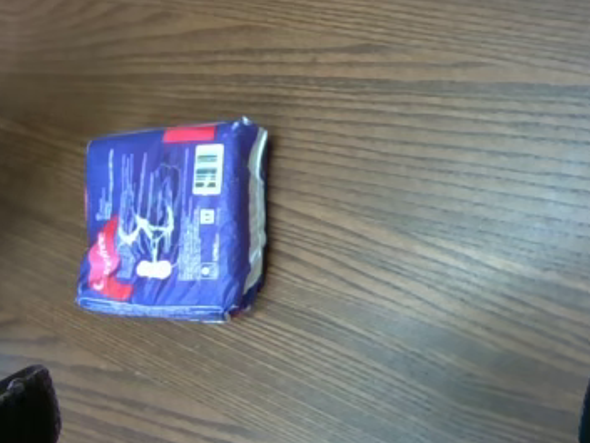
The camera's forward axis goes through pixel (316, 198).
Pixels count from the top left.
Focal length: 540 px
### Please report the offset of the blue-purple packet from the fingertips as a signed x, y, z triple in mm along the camera axes x right, y down, z forward.
[-91, 9, 247]

### What move, in mm along the camera axes (x right, y down, z forward), would bring the gripper's fingertips exactly to the barcode?
[-69, -65, 253]

